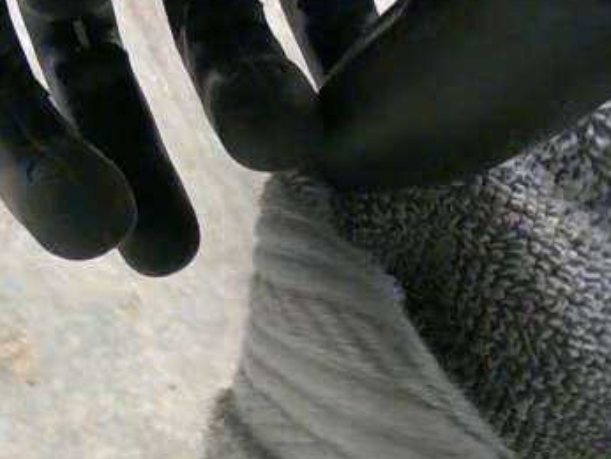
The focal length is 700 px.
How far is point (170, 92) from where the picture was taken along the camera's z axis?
716 millimetres

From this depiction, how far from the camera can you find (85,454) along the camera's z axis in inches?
23.48

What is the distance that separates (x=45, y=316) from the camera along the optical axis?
0.621 meters

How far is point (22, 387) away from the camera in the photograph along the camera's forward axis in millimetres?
600

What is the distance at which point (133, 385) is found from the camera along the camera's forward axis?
623 mm

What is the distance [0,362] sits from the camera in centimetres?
60.1

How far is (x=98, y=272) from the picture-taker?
645 mm

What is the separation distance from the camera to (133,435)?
611 mm
